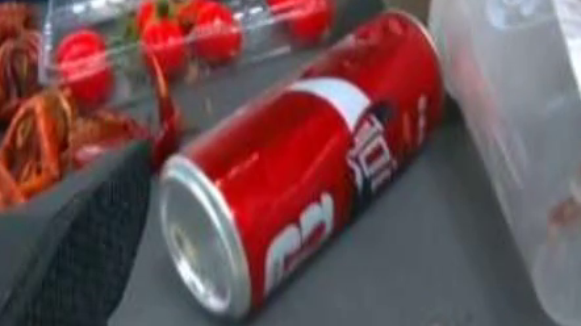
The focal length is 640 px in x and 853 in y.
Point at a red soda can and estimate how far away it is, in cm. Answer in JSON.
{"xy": [263, 189], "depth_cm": 21.9}
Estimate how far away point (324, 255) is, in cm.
24.2
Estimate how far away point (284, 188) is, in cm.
22.3
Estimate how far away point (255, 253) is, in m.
0.213
